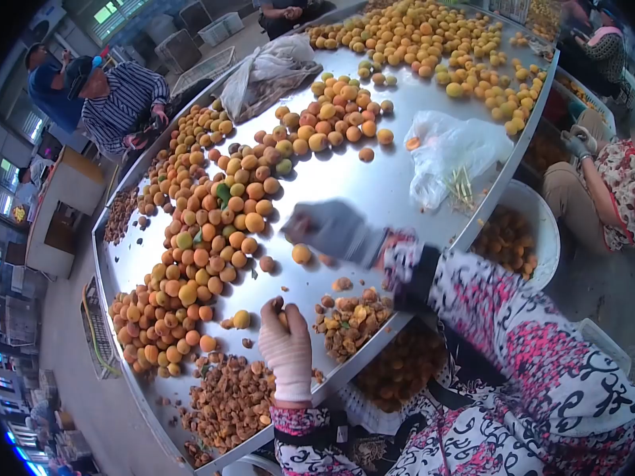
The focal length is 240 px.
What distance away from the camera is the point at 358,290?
0.447 meters

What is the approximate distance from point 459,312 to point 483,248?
0.453 meters

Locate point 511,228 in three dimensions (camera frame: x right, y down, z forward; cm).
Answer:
(55.9, -3.1, 54.0)

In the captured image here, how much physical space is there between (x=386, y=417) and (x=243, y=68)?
4.218 ft

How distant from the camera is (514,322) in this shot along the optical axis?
0.185m

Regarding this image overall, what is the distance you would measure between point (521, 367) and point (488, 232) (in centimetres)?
52.9

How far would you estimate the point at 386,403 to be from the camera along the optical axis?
64.2 centimetres

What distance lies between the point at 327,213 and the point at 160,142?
89.6cm

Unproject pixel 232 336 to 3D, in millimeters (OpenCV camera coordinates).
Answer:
(-191, 216, 485)

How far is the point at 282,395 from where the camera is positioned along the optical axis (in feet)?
0.953

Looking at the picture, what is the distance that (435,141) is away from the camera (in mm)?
445

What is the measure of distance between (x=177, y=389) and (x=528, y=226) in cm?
106.3

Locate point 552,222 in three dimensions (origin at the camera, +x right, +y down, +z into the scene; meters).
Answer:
(0.604, -0.045, 0.403)

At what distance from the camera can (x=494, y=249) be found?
1.799ft

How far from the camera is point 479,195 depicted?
0.430 m

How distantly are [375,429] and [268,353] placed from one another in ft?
1.462

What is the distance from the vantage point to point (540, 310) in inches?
6.53

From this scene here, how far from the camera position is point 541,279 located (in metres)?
0.406
